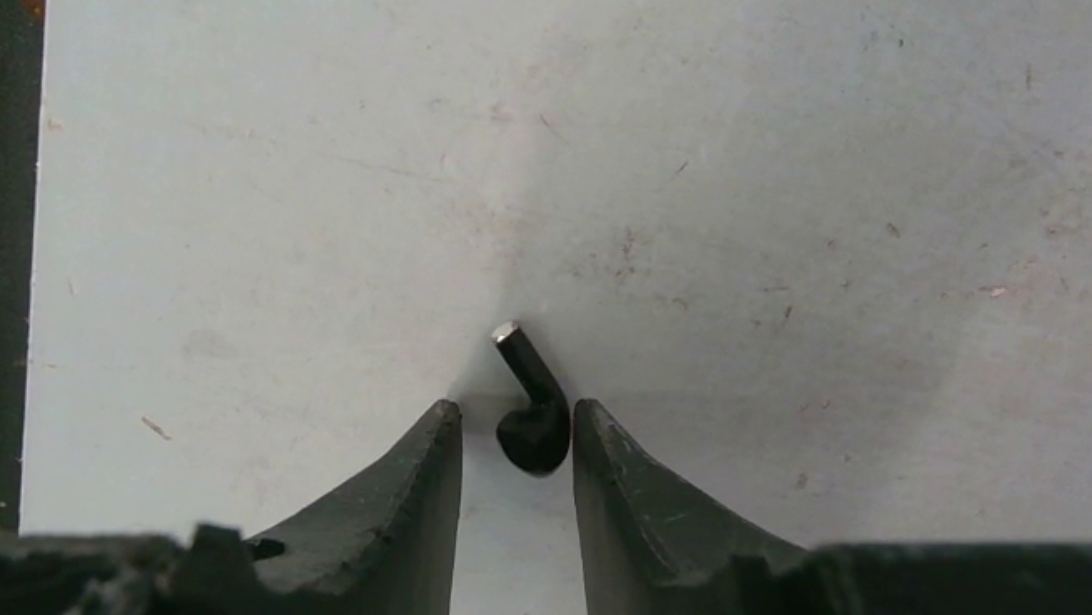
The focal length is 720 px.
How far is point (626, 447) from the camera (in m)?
0.114
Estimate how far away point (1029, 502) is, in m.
0.175
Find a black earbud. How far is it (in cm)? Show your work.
Position in the image: (533, 430)
Edges: (530, 341), (535, 474)
Size in pixels = sqrt((535 - 530)^2 + (474 - 341)^2) = 133 px
Physical size: about 2.9 cm
Distance from the camera = focal length * physical size / size in pixels = 720 * 2.9 / 133 = 15.7 cm
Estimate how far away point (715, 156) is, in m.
0.135
